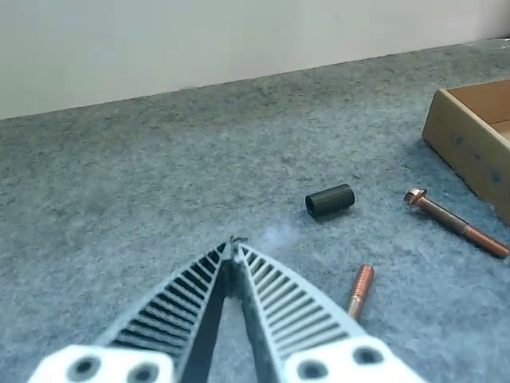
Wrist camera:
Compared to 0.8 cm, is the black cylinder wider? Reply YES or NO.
YES

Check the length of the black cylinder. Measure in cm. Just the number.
3.7

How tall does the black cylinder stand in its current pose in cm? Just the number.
1.6

